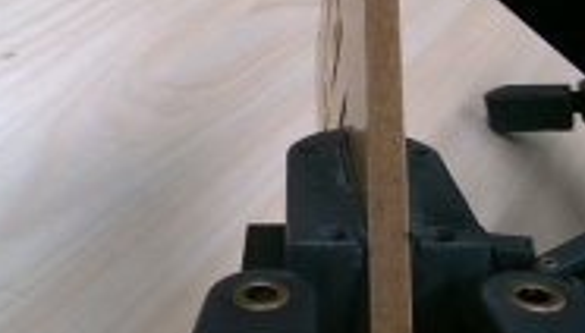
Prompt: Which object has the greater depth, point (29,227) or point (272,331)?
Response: Point (29,227)

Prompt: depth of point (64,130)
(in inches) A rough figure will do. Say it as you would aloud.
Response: Ten inches

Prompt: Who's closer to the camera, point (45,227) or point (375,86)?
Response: Point (375,86)

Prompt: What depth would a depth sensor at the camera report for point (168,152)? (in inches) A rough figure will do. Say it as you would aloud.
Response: Eleven inches

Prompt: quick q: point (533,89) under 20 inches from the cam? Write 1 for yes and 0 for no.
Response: 1

